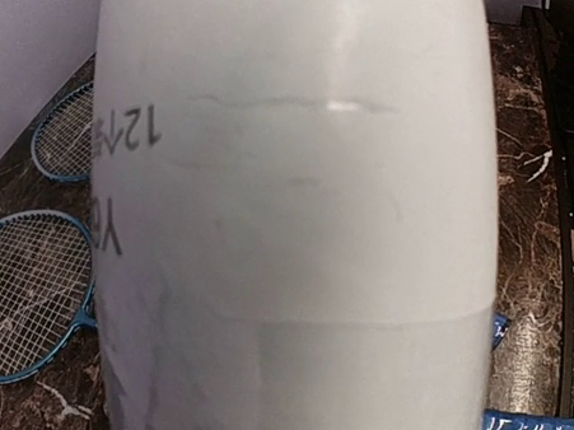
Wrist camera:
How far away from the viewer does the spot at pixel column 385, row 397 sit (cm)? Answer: 4.8
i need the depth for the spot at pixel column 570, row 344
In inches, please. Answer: 10.8
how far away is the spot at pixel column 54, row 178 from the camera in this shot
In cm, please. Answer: 48.4
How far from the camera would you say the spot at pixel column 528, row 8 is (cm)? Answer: 57.4
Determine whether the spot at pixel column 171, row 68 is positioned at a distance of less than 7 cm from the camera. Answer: yes
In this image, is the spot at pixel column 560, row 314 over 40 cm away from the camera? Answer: no
